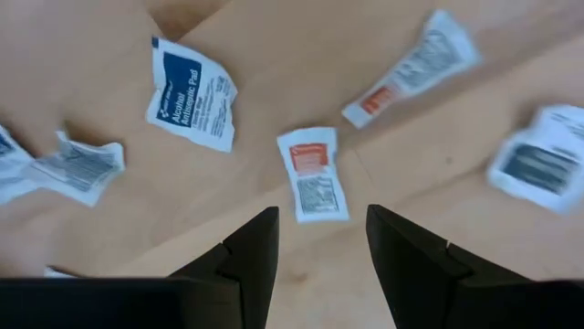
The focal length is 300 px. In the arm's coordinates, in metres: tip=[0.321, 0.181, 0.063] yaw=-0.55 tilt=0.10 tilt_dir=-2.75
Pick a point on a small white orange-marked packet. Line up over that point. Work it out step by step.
Small white orange-marked packet: at (314, 174)
Where the gripper would land: (318, 152)
Offset right in the picture ~ -0.002 m
Offset up in the picture ~ -0.013 m
Picture right, in the arm's axes = (cos(yaw), sin(yaw)) = (cos(-0.55), sin(-0.55)) = (0.853, -0.523)
Picture up, in the arm's axes = (-sin(yaw), cos(yaw)) = (0.523, 0.853)
Move = offset right * picture right + offset up * picture up = -0.002 * (0.853, -0.523) + (-0.013) * (0.523, 0.853) = (-0.009, -0.010) m
Target = tip + move = (0.321, 0.181) + (-0.009, -0.010) = (0.312, 0.171) m
Distance to move = sqrt((-0.009)**2 + (-0.010)**2) = 0.013 m
Already lined up (within 0.02 m)? 0.013 < 0.02, so yes
